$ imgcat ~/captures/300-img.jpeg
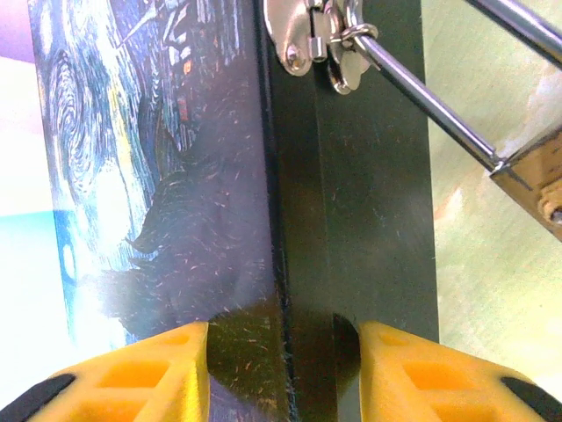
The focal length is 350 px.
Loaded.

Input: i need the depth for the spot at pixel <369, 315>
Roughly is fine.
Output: 10 cm
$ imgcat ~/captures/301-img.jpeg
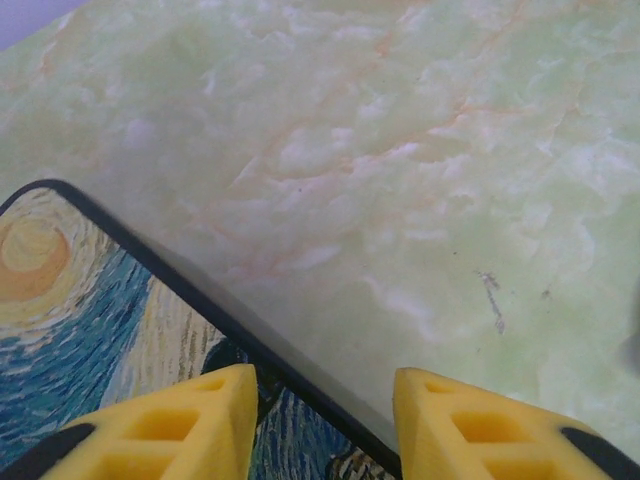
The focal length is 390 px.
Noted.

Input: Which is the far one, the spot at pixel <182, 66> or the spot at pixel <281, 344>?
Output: The spot at pixel <182, 66>
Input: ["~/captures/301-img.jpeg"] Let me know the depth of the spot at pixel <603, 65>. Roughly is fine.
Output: 20 cm
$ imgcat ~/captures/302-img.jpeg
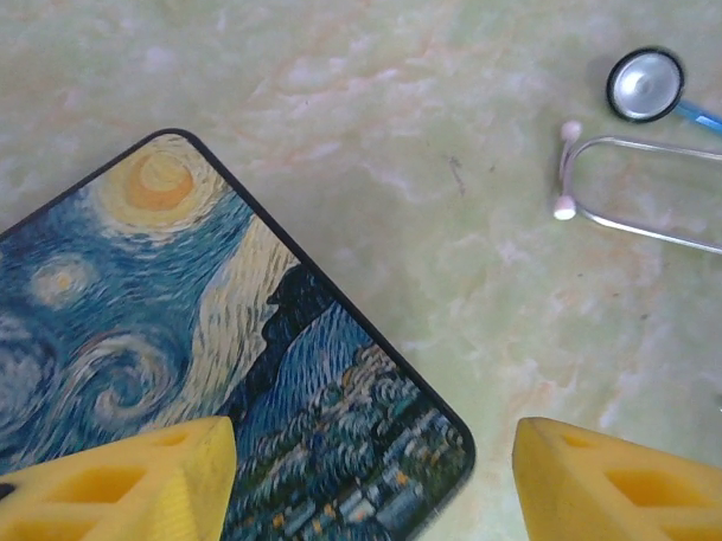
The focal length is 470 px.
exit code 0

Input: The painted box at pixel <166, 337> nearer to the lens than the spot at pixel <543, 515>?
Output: No
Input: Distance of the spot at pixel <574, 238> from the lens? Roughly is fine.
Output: 27 cm
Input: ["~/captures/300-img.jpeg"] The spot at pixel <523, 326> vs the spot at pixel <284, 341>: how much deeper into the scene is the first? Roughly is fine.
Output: 4 cm
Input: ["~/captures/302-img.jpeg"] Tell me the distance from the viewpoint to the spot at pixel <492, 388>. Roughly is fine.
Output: 24 cm
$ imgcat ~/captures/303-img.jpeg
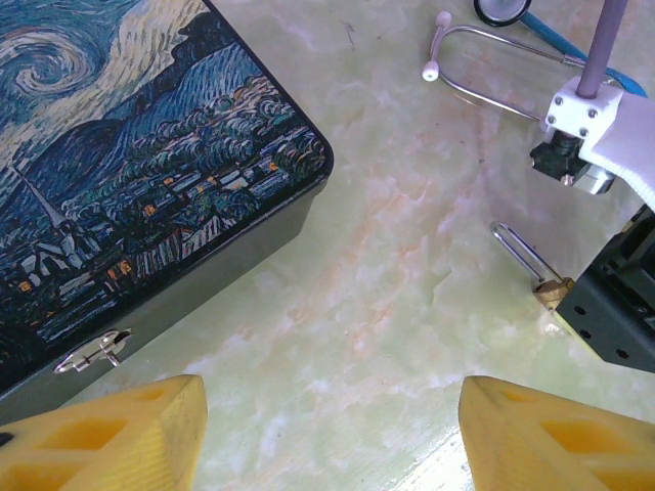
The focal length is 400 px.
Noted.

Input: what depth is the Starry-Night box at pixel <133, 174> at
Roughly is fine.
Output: 15 cm
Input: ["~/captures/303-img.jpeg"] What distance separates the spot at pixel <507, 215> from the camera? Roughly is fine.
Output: 28 cm
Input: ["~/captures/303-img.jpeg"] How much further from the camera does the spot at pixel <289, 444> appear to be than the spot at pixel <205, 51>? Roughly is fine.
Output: 4 cm
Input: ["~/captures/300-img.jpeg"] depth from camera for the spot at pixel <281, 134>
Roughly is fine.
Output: 7 cm
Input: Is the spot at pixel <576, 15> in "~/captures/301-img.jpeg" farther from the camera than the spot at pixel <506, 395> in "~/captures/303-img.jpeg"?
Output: Yes
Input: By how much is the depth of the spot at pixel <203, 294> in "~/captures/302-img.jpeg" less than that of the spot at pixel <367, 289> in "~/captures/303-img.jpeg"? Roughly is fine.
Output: 8 cm
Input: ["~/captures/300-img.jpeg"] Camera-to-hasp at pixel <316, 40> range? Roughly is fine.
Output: 7 cm
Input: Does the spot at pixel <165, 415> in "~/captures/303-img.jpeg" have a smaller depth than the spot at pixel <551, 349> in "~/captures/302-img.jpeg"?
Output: Yes
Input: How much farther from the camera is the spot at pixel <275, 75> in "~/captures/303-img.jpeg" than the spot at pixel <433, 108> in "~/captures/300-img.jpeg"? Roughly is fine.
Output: 20 cm
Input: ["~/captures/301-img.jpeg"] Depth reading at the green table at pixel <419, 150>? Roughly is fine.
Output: 20 cm
